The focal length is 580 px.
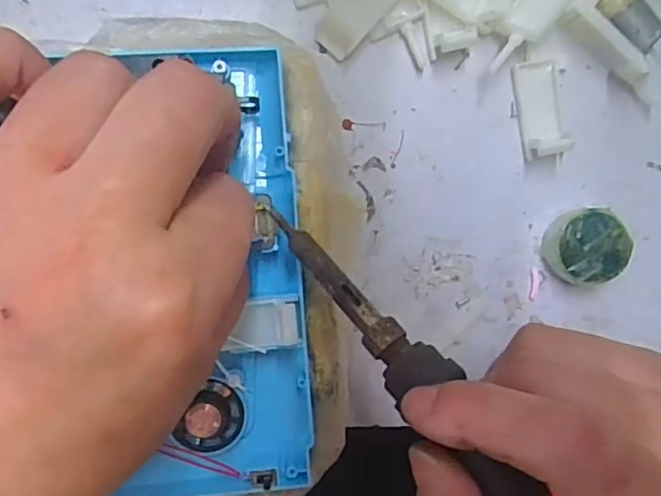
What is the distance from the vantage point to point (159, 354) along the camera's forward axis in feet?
0.42

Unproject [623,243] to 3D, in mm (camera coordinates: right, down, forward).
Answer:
(125, -2, 249)

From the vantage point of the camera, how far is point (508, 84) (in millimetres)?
258

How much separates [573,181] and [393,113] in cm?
8.7

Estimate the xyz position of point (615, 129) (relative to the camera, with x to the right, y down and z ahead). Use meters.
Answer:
(0.126, -0.052, 0.262)

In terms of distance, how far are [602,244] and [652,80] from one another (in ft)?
0.25

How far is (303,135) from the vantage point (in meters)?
0.22

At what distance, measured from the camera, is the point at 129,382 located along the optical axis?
0.13 metres

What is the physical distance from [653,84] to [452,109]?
0.09m

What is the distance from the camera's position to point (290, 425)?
8.85 inches

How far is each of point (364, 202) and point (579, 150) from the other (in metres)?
0.10

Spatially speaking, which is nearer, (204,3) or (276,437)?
(276,437)

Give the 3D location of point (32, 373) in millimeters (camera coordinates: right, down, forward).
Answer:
(-64, 27, 124)

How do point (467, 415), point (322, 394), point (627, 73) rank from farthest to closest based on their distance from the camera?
point (627, 73) > point (322, 394) > point (467, 415)

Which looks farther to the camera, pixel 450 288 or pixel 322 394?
pixel 450 288

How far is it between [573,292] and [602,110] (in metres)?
0.08

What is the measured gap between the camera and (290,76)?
21.7 centimetres

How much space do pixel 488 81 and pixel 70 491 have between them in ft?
0.72

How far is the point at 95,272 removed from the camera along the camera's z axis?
0.12 m

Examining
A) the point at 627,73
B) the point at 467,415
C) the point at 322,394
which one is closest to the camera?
the point at 467,415

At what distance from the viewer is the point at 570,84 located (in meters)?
0.26

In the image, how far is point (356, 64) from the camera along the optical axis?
25.4cm
